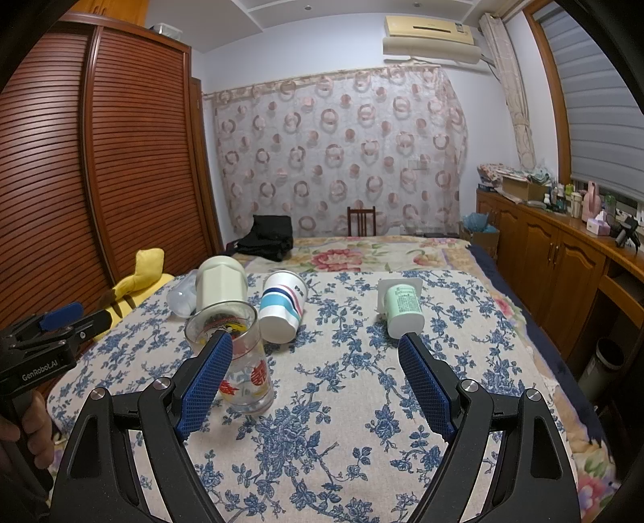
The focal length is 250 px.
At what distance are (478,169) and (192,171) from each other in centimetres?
222.2

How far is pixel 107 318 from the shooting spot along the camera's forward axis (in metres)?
0.157

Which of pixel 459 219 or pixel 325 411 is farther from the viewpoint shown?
pixel 459 219

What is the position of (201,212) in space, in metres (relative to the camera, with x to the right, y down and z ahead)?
(-0.675, -0.324, 1.336)

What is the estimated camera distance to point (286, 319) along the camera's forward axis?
0.292m

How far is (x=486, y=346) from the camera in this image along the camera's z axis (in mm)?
247

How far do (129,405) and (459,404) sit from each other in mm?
110

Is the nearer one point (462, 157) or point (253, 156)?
point (462, 157)

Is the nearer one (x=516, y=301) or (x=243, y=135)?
(x=516, y=301)

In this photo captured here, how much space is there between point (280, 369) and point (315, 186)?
6.566 ft

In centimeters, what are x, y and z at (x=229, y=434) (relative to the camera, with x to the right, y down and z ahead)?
(-8.3, 16.2, 18.9)

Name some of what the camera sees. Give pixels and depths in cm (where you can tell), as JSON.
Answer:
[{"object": "small green cup", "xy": [402, 308], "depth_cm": 27.8}, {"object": "frosted clear cup", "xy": [180, 297]}, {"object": "large pale green cup", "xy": [221, 284], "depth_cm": 32.5}, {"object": "printed glass", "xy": [241, 362]}]

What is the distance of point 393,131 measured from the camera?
1.771m

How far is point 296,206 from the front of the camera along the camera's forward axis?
2.196m

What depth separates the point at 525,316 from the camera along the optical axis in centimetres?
64.4

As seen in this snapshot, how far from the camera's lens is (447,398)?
2.53 inches

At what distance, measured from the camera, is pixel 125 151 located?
737mm

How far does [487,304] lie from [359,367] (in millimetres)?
237
